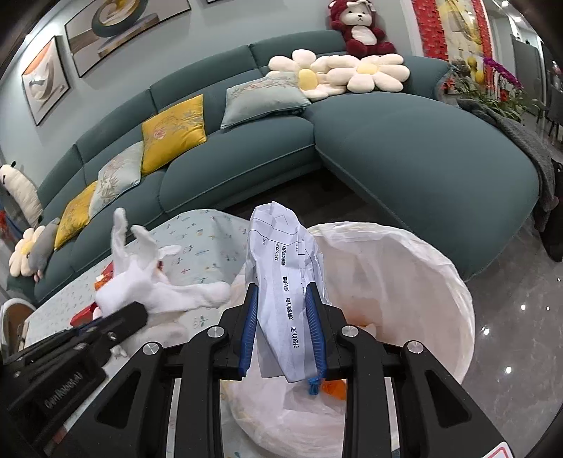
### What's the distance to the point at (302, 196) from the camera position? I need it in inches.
43.7 inches

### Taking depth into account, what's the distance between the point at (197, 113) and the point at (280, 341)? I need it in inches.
47.8 inches

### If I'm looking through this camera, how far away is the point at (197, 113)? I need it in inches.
38.4 inches

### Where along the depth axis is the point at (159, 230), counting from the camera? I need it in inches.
16.9 inches

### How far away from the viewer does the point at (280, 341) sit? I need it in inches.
4.3 inches

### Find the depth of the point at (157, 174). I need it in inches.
36.3 inches

